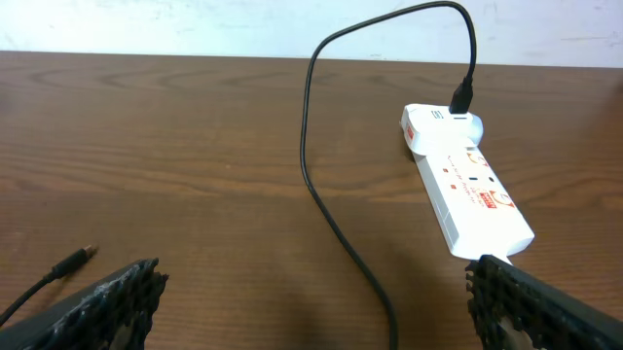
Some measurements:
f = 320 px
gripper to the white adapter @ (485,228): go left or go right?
right
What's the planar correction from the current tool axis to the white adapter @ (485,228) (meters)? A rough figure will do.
0.13 m to the right, then 0.06 m down
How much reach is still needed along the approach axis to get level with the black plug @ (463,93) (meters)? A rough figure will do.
around 0.23 m
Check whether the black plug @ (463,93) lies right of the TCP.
yep
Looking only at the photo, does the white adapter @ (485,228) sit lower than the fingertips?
nope
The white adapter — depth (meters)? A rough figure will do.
around 0.23 m
